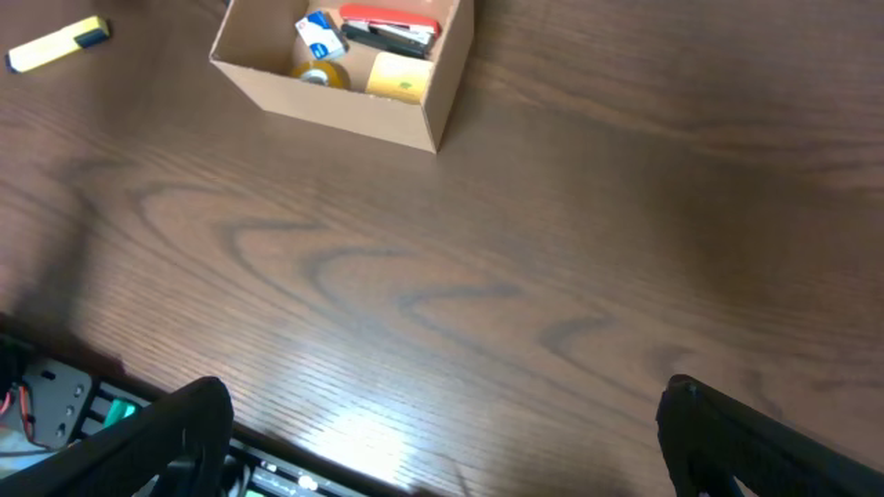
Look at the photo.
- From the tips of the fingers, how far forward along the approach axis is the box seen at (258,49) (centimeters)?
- 39.1 cm
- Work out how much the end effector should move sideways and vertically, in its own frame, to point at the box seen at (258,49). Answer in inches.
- left by 6.8 in; up by 2.6 in
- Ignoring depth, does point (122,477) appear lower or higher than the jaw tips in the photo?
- lower
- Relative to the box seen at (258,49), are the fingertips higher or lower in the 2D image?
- lower
